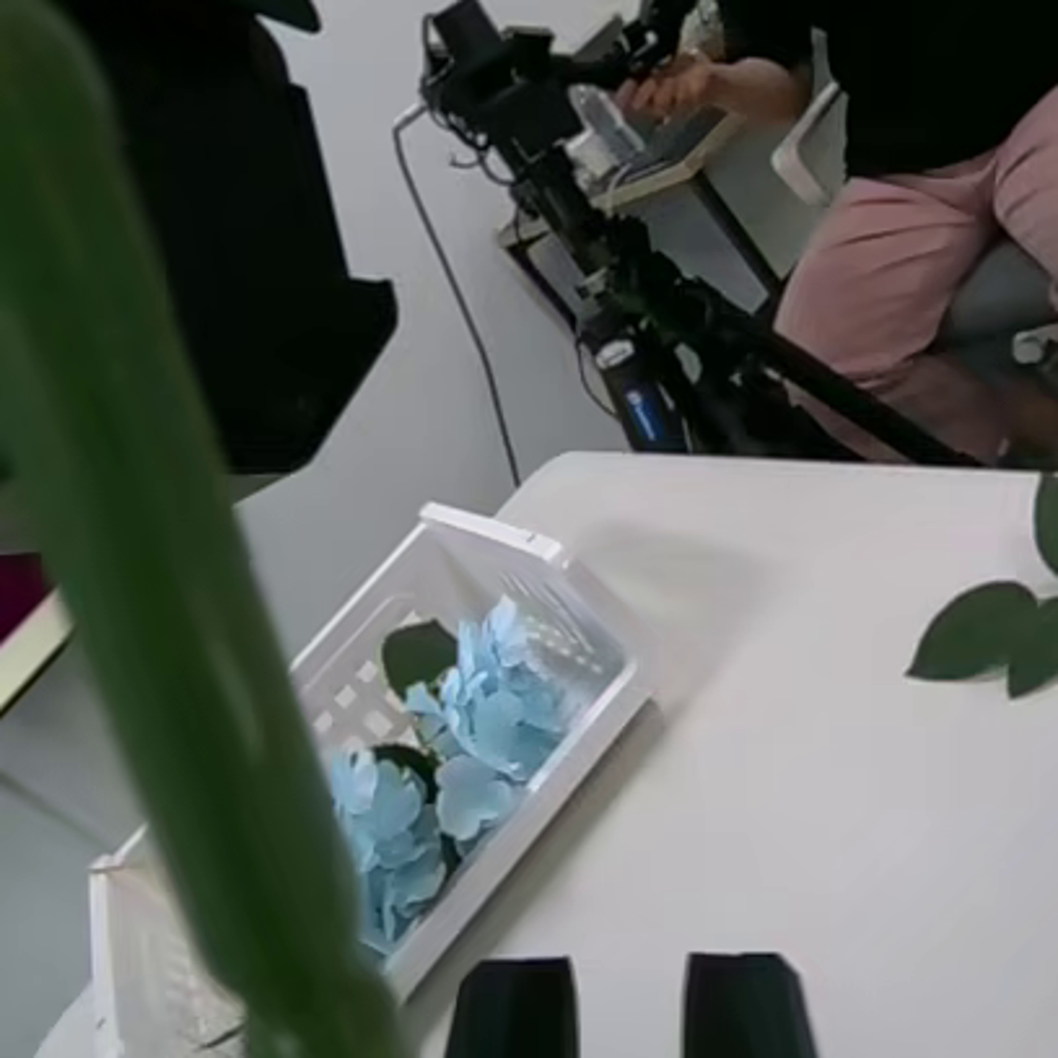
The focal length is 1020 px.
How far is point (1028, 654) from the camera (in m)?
0.474
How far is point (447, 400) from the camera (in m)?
2.429
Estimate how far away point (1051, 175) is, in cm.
118.8
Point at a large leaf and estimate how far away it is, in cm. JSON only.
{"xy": [978, 628], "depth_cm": 49.9}
